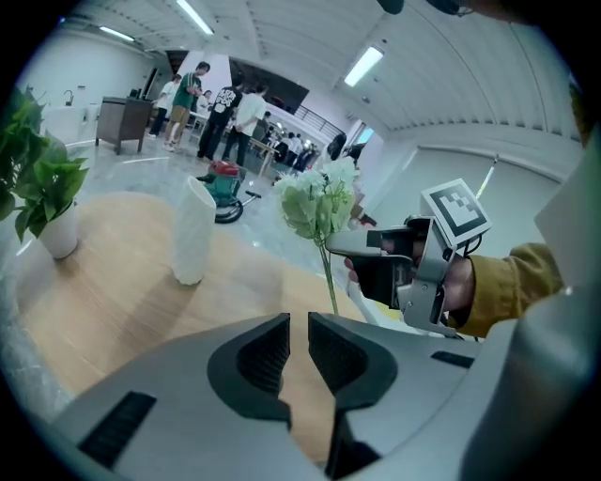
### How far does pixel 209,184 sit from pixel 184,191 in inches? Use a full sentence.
The segment joining pixel 184,191 and pixel 209,184 has a length of 53.3 inches.

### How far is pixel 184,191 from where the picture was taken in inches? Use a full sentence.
By my estimate, pixel 184,191 is 6.1 inches from the camera.

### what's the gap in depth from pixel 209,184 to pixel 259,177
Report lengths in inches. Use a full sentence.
Along the optical axis, pixel 259,177 is offset behind pixel 209,184 by 77.9 inches.

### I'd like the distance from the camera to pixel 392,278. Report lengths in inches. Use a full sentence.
By my estimate, pixel 392,278 is 5.9 inches from the camera.

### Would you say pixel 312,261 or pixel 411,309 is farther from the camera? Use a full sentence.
Of the two, pixel 312,261 and pixel 411,309, the farther is pixel 312,261.

